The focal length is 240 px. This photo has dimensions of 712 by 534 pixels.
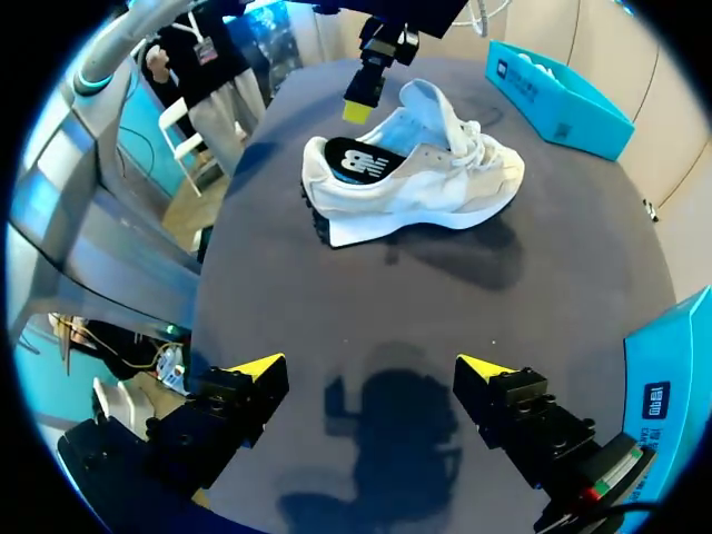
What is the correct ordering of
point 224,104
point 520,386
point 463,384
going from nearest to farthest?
point 520,386 → point 463,384 → point 224,104

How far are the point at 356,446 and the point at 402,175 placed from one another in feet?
0.901

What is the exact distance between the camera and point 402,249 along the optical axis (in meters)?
0.274

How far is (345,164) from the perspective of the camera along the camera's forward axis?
0.704 ft

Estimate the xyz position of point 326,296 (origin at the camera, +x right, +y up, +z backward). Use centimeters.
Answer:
(-5.1, -2.6, -26.3)

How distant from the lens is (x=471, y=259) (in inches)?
10.21

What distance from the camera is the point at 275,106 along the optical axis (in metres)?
0.480

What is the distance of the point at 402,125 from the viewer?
222 mm

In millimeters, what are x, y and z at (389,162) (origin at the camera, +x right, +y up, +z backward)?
(20, 119, -230)

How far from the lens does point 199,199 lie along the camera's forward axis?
1513 millimetres

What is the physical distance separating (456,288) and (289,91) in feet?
2.311

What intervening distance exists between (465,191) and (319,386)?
25.7cm

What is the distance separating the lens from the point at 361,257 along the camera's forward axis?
276mm

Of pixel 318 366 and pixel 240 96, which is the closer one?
pixel 318 366

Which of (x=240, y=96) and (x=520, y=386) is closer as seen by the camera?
(x=520, y=386)

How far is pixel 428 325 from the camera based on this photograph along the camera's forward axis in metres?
0.238

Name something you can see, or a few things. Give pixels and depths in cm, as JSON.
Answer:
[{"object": "shoe", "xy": [423, 184], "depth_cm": 20.9}]

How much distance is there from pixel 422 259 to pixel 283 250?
178 mm
